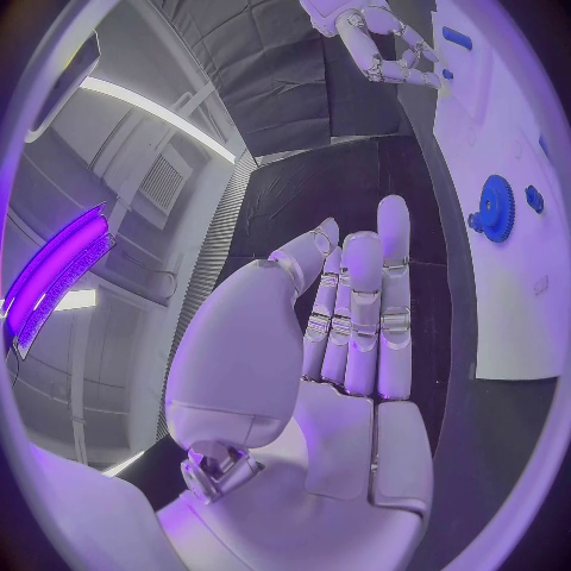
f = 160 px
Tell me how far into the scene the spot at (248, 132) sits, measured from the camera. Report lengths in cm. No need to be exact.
113 centimeters.

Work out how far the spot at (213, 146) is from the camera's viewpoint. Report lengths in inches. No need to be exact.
64 inches.

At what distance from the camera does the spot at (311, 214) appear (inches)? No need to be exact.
44 inches.

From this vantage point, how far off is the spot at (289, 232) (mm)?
1168 millimeters.

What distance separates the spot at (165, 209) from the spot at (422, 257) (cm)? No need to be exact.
265 centimeters.

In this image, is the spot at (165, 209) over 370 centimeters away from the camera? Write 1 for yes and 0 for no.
0

